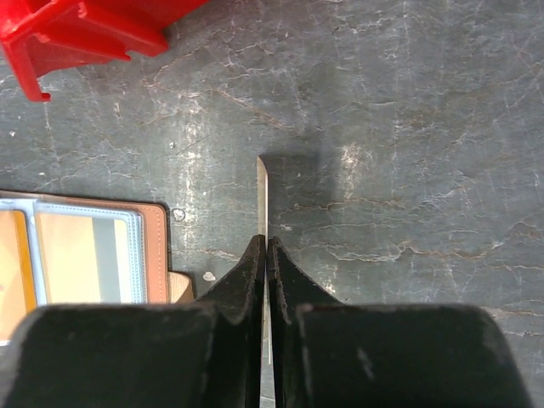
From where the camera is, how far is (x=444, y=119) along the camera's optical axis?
0.16 meters

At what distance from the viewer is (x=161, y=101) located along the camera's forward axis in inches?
6.73

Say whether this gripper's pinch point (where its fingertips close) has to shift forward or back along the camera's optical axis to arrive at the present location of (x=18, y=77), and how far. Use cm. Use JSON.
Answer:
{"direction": "back", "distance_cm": 2.7}

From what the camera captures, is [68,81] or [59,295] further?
[59,295]

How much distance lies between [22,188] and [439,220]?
23.5cm

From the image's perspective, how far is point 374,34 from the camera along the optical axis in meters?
0.15

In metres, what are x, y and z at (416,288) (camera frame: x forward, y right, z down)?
(0.184, 0.081, 0.046)

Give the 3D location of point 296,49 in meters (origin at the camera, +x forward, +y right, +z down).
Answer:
(0.158, 0.012, -0.074)

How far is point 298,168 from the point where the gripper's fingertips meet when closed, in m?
0.05

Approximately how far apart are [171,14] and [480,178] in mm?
166

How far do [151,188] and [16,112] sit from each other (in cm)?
8.5

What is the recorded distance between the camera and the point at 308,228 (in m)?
0.18

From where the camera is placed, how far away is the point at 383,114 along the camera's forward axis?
161 millimetres

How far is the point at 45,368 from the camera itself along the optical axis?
1.20 inches

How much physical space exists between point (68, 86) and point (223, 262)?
126mm

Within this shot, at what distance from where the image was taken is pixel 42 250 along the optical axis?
19.4 centimetres

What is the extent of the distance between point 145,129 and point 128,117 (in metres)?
0.01

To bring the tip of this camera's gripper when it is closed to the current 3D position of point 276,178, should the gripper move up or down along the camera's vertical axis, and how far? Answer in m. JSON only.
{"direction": "up", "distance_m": 0.032}

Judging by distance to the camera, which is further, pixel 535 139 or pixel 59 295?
pixel 59 295

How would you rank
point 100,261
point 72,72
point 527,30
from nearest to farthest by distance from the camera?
point 527,30
point 72,72
point 100,261

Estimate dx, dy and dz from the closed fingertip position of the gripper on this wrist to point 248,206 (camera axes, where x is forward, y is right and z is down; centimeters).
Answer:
(3.2, -1.0, -1.7)

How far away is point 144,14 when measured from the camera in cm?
12.9

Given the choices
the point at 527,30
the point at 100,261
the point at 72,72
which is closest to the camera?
the point at 527,30

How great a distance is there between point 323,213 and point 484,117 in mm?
90

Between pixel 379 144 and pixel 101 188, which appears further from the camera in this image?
pixel 101 188

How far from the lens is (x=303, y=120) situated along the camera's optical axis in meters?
0.17

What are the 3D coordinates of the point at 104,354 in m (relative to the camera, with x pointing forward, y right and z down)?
(0.031, -0.016, 0.014)
